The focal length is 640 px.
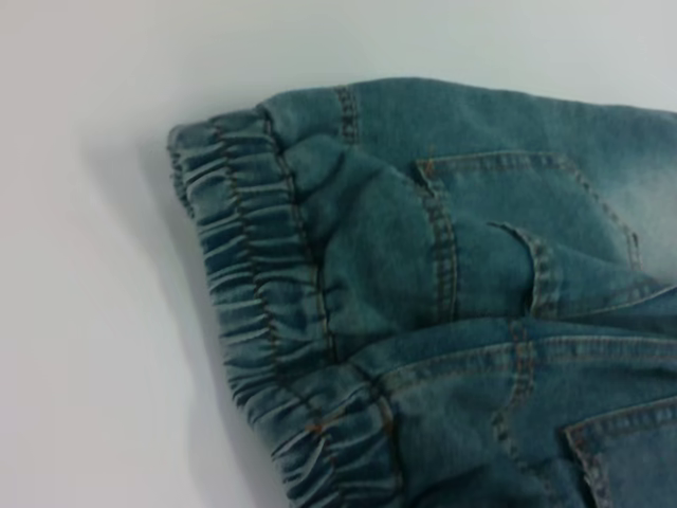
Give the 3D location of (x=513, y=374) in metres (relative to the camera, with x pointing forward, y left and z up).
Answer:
(0.269, -0.076, -0.049)

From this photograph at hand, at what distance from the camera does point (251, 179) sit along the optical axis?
26.1cm

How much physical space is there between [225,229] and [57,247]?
6.3 centimetres

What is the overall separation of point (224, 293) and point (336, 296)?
0.144ft

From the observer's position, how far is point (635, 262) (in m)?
0.358

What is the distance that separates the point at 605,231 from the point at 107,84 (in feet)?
0.869

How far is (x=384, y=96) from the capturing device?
1.062 feet

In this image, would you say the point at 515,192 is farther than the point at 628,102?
No

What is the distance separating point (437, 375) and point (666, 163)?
0.257 meters

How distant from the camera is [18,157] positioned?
254 millimetres

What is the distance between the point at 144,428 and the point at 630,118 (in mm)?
346

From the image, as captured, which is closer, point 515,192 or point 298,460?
point 298,460

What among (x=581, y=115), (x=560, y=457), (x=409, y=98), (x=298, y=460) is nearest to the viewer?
(x=298, y=460)

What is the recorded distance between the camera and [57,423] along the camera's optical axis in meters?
0.221

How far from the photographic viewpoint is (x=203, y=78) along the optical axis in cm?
30.2

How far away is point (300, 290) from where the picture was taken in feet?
0.829

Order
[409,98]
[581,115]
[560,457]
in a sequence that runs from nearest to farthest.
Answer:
[560,457] → [409,98] → [581,115]

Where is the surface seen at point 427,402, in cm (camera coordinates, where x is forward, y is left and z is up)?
(24.9, -3.7, -5.6)

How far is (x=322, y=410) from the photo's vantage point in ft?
0.780

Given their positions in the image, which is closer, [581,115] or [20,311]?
[20,311]

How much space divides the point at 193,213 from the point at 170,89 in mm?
71

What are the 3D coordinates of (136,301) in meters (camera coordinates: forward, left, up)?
(0.249, 0.074, -0.017)

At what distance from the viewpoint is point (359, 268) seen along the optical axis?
10.18 inches
